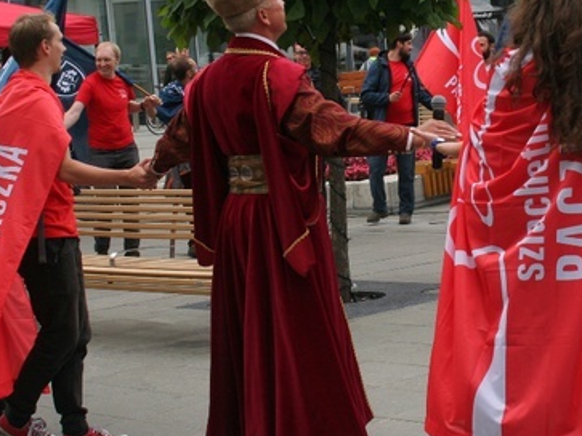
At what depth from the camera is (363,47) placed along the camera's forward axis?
39559 mm

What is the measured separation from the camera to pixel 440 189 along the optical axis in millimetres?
17555

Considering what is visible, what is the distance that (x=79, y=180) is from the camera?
6644 millimetres

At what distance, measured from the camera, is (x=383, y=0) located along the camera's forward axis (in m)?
9.86

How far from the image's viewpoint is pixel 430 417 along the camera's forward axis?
4.85m

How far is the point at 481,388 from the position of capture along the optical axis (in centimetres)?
465

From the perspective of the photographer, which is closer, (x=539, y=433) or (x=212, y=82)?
(x=539, y=433)

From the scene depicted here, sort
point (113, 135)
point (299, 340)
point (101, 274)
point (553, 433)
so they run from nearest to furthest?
point (553, 433)
point (299, 340)
point (101, 274)
point (113, 135)

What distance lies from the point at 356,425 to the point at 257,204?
2.98ft

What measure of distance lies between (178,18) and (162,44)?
2892cm

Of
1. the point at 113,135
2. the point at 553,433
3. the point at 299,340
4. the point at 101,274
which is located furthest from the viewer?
the point at 113,135

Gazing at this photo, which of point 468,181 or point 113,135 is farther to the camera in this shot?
point 113,135

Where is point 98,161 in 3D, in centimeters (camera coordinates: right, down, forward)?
(-172, -51, 1382)

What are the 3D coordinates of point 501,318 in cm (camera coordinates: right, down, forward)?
(64, 31, 466)

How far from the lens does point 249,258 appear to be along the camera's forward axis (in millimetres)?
5735

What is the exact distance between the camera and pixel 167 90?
1438cm

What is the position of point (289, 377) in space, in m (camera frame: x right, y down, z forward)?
(-0.01, 0.59, 5.64)

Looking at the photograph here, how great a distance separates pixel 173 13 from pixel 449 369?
5.69 metres

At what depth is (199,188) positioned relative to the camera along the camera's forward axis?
236 inches

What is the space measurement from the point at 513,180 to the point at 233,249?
150 cm

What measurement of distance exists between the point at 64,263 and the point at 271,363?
1438mm

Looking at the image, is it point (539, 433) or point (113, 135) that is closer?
point (539, 433)

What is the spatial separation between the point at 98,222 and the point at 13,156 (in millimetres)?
4224
